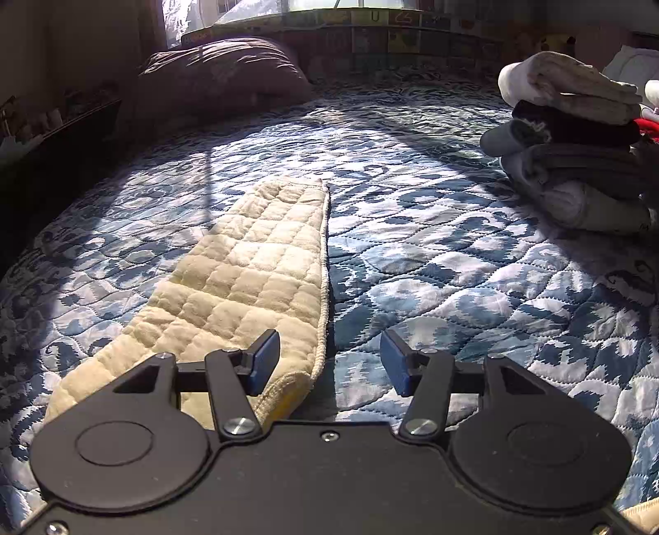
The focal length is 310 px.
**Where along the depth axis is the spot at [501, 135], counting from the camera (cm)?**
33.6 centimetres

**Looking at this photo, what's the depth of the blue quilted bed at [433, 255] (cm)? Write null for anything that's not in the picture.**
28.1 centimetres

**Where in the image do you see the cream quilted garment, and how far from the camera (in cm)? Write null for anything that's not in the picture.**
[247, 280], 25.7 centimetres

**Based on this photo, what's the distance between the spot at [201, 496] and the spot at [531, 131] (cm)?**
42.7 centimetres

